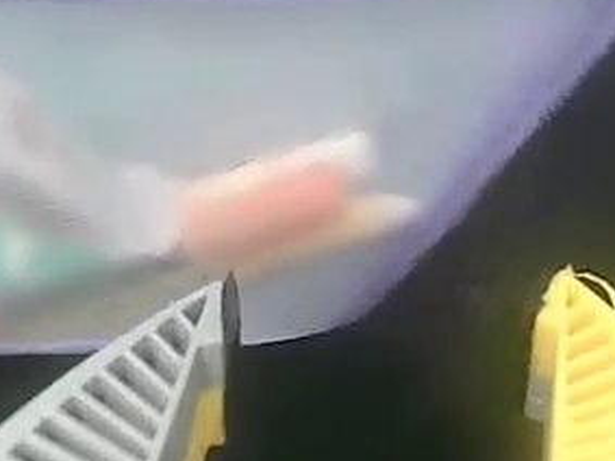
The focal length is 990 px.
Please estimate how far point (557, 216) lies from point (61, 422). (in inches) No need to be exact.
~12 in
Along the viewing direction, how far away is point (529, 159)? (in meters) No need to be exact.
~0.40 m
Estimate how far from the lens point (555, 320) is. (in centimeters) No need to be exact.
~13 cm
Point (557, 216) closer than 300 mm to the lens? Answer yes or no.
no
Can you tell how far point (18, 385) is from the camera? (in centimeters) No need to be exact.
~30 cm
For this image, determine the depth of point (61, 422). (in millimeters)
~102 mm
